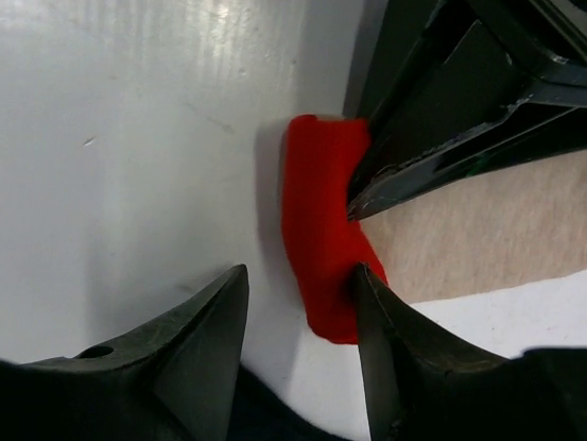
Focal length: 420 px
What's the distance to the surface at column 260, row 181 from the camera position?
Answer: 15.1 cm or so.
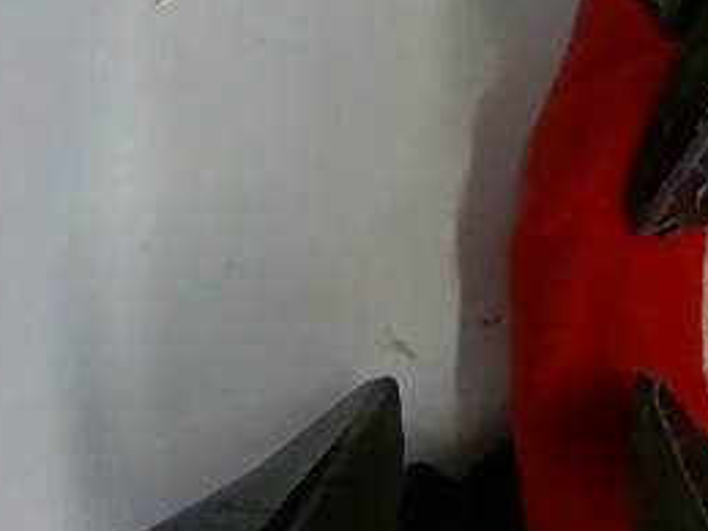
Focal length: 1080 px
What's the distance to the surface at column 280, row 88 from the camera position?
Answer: 14.8 cm or so.
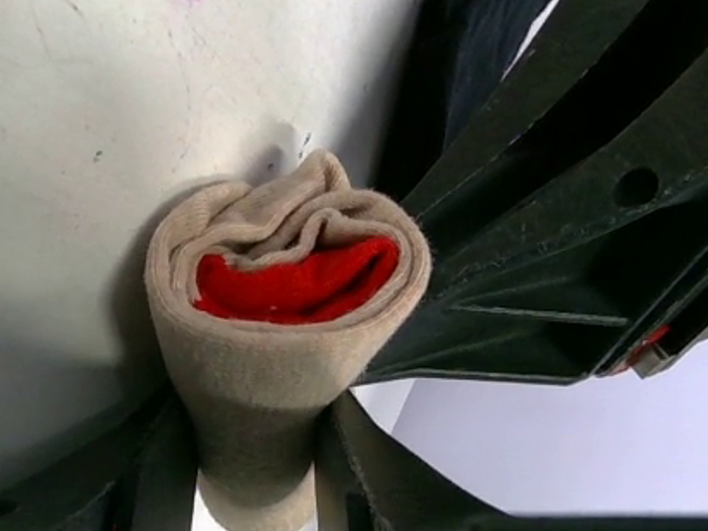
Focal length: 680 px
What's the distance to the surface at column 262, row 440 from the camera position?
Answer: 12.2 cm or so.
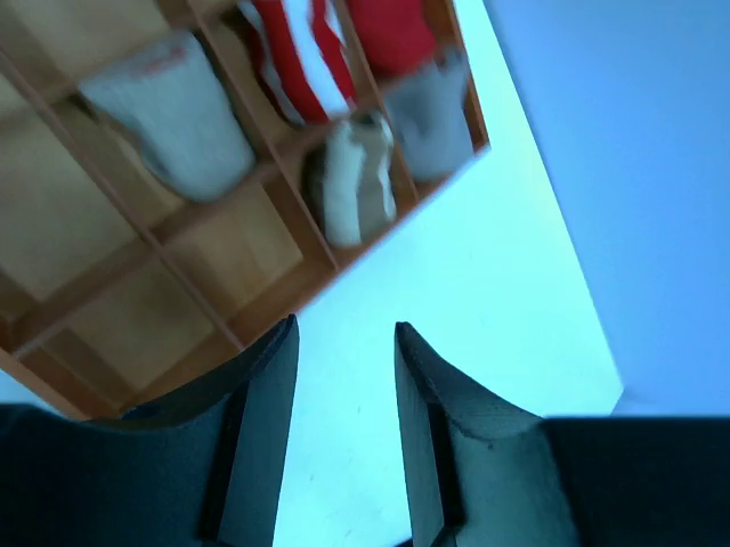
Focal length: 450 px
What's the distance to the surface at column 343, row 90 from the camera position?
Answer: 27.9 cm or so.
